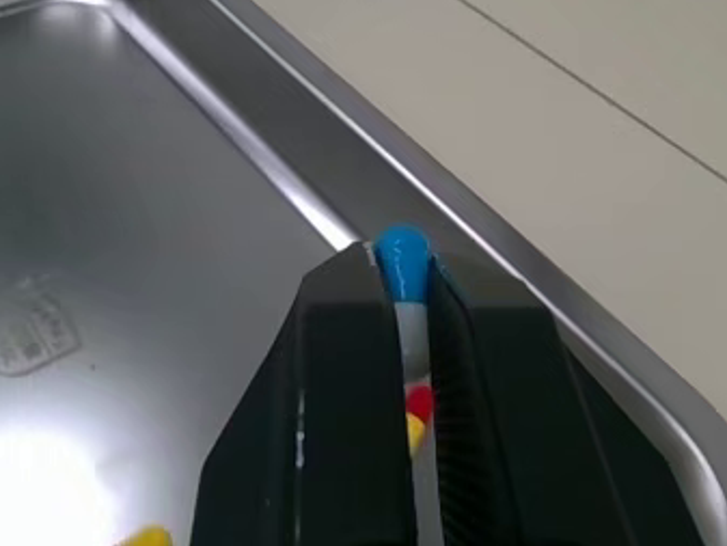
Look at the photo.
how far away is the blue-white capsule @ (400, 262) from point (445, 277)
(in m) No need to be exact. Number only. 0.01
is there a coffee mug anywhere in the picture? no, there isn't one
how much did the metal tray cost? i can't tell the tray's price from a photo.
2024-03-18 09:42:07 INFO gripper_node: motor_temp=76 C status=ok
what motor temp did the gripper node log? it logged a motor temp of 76 c.
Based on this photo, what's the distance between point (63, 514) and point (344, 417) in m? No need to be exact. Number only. 0.13
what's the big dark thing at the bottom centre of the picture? it's a black gripper with two jaws.
